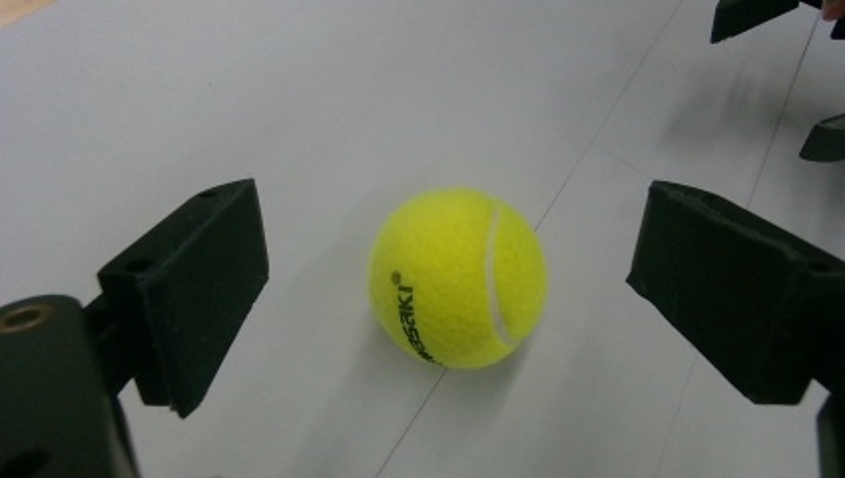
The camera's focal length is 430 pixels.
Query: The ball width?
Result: approx. 2.4 inches
